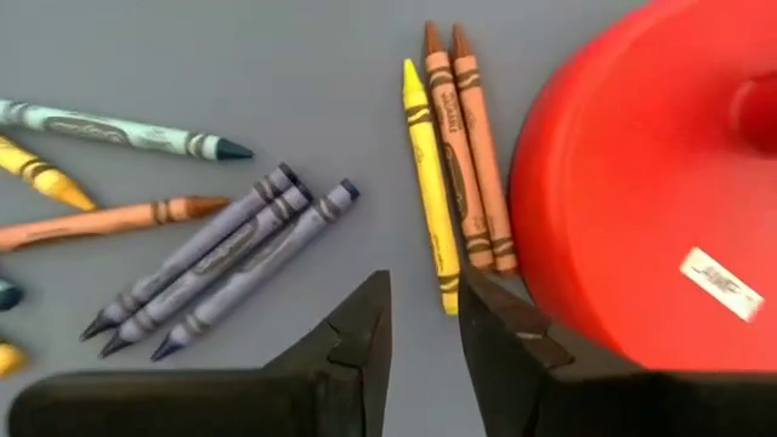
The brown crayon at <465, 62> is positioned to the gripper's right.
Straight-line range from the fingertips to the orange-brown crayon at <141, 216>: 4 inches.
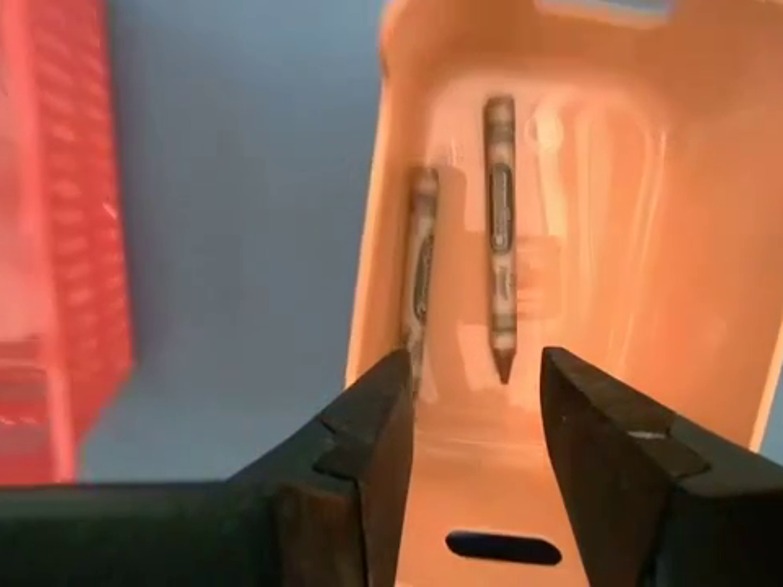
The orange tray at <681, 105> is positioned to the gripper's right.
